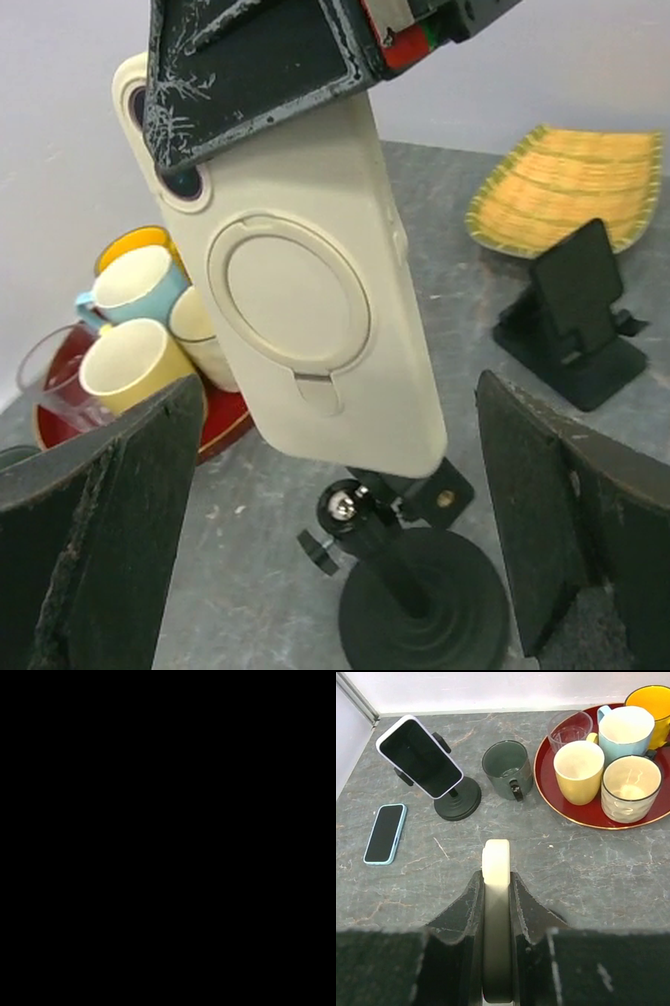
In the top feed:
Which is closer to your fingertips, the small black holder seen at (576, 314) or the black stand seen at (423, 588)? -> The black stand
